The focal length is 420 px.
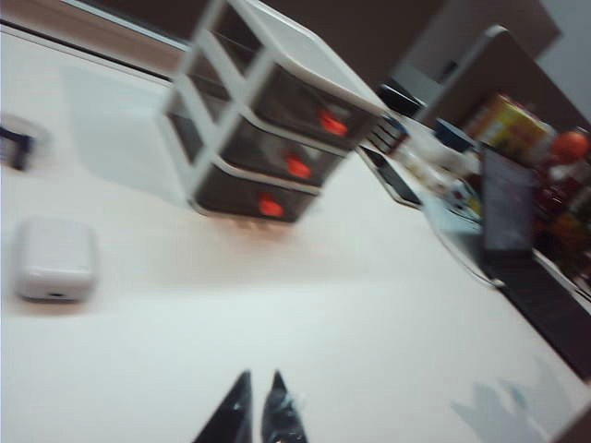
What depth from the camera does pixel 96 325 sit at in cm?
24.4

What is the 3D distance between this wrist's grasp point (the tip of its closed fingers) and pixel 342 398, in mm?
237

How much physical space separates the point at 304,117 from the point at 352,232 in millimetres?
220

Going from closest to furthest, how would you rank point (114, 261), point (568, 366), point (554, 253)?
point (114, 261) → point (568, 366) → point (554, 253)

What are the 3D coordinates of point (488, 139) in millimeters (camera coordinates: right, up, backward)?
(467, 210, -1066)

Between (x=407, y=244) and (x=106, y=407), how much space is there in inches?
18.63

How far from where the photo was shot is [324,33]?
0.75 meters

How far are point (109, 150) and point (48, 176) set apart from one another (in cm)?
7.3

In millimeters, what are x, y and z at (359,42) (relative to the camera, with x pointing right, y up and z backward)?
(107, 343, -803)

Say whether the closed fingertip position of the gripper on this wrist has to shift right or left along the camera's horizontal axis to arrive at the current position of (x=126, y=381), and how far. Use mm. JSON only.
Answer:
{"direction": "left", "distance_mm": 87}

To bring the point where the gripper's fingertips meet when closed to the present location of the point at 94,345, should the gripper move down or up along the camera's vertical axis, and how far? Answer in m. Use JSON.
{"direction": "down", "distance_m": 0.031}

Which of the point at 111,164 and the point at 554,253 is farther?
the point at 554,253

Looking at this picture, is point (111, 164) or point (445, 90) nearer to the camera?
point (111, 164)

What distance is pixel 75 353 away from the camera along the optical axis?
22.5 centimetres

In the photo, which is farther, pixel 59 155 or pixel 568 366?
pixel 568 366

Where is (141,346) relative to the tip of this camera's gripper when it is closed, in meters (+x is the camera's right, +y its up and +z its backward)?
(-0.087, -0.036, -0.155)

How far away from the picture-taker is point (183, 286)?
0.991ft

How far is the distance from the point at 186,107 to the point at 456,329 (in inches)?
15.44

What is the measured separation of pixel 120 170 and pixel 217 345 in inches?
7.08

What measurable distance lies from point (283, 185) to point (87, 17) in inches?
15.37

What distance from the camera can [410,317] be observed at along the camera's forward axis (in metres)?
0.46

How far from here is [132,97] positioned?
46.7cm

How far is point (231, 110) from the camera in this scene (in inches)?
13.46

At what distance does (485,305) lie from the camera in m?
0.59

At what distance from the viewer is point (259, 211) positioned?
41.1 centimetres

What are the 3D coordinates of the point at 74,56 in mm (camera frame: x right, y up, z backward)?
(-250, 181, -460)

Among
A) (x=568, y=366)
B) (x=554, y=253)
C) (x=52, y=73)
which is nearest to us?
(x=52, y=73)
